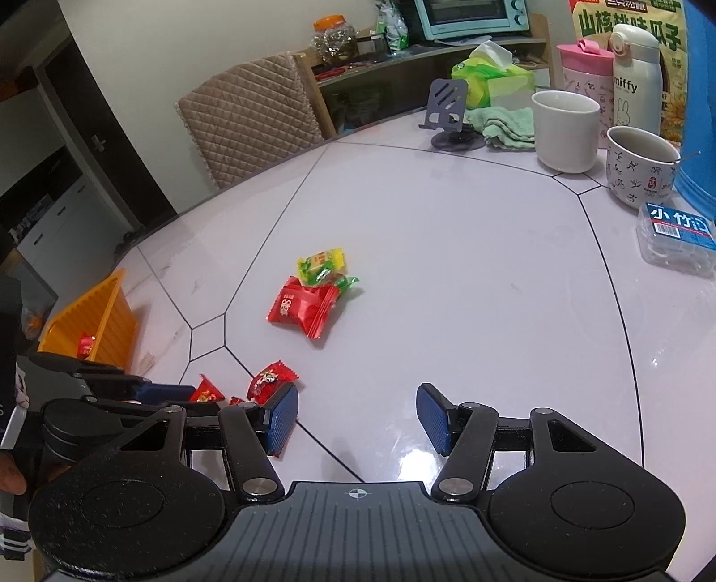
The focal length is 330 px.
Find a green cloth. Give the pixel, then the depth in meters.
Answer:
(506,126), 0.367 meters

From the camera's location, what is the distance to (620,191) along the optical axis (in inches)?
9.85

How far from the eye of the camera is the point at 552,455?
6.1cm

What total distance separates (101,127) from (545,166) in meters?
3.346

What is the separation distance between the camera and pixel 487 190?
338 mm

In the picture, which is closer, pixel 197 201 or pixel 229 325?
pixel 229 325

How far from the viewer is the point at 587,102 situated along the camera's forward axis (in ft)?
0.872

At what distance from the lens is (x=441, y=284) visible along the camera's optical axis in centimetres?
27.3

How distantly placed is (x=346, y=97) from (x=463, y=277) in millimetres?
1235

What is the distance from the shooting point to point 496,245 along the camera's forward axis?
0.282 meters

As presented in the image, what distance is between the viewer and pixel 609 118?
0.965ft

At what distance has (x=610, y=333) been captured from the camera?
0.195 m

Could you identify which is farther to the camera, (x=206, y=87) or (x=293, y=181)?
(x=206, y=87)

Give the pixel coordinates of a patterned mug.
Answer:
(640, 166)

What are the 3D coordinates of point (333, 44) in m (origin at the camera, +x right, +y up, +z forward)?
(-0.083, 0.895, 0.866)

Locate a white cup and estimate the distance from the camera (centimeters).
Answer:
(566, 130), 27.1 centimeters

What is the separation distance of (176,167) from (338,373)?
1.403 meters

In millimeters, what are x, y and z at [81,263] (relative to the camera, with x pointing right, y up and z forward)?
(-2143, 355, 1916)

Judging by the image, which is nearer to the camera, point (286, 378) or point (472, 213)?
point (286, 378)

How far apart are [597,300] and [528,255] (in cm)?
7.5
